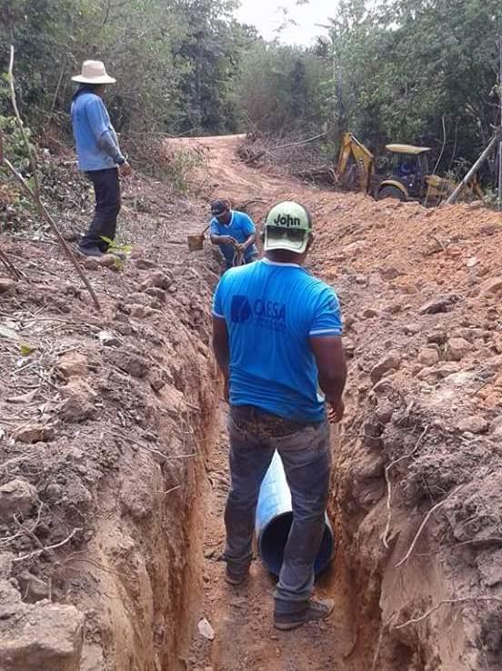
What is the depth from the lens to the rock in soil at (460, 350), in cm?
458.2
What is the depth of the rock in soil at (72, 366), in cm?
419.5
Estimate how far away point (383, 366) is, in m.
4.832
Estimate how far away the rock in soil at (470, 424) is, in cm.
349.8
